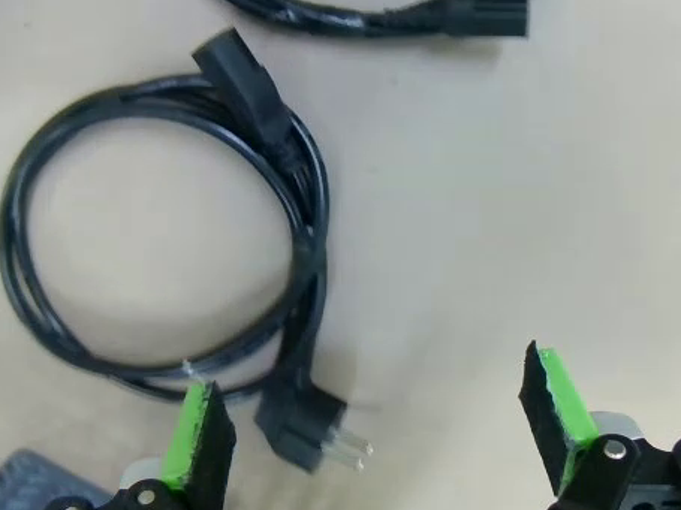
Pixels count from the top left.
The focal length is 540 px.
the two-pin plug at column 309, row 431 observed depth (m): 0.23
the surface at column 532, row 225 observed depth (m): 0.23
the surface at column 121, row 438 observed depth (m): 0.26
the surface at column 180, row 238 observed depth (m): 0.24
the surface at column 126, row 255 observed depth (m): 0.24
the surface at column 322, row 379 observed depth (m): 0.25
